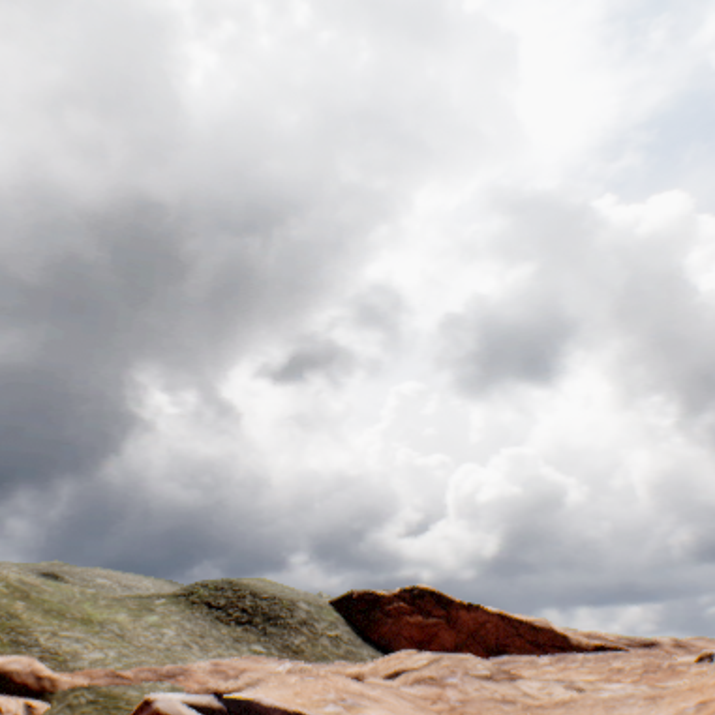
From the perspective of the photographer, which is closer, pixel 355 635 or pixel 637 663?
pixel 637 663

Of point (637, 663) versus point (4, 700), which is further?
point (637, 663)

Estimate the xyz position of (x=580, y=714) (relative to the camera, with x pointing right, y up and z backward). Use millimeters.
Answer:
(7365, -12067, -22974)

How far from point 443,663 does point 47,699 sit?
20070 mm

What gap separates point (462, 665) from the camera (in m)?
28.2

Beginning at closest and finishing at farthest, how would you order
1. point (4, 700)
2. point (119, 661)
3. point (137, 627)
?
point (4, 700) → point (119, 661) → point (137, 627)

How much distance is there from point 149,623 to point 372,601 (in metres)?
23.4

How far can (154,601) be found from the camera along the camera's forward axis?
61.1 metres

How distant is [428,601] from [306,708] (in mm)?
47620

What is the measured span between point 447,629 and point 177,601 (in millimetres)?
26346

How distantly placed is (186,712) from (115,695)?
1740 cm

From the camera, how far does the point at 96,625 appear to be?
155 ft

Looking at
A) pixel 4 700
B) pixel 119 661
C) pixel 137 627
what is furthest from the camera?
pixel 137 627

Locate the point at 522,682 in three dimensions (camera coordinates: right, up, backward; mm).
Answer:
(6630, -13528, -27866)

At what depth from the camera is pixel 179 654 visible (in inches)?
1807

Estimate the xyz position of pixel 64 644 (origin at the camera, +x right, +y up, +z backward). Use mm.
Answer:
(-19908, -19063, -40339)

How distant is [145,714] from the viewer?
18.0 m

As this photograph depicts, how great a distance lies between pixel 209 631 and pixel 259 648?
4.79 metres

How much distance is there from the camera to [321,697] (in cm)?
2012

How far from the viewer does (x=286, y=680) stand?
867 inches

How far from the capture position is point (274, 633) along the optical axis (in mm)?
54580

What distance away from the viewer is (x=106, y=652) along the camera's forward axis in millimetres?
40321
